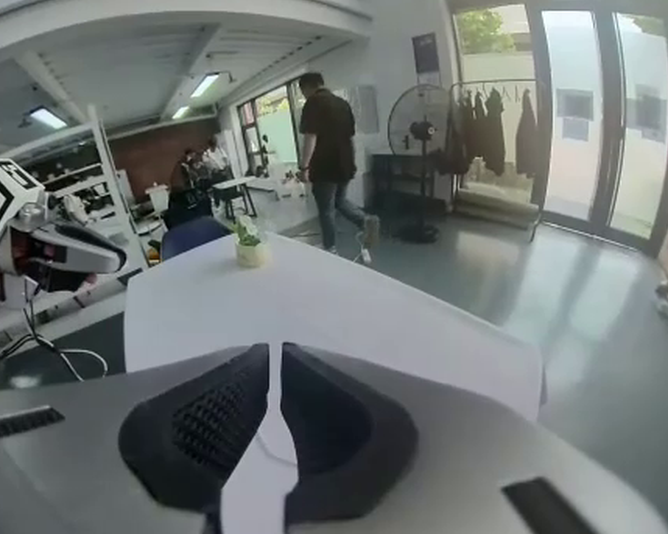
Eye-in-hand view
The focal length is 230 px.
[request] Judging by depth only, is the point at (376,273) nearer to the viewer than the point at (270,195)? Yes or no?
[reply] yes
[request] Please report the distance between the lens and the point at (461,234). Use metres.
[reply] about 2.57 meters
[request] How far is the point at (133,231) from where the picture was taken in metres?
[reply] about 1.50 meters
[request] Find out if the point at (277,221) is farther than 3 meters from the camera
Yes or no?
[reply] yes
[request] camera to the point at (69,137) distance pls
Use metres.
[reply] about 0.88 meters
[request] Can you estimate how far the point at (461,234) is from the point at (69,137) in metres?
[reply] about 3.86 meters
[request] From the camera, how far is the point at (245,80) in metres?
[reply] about 3.93 meters
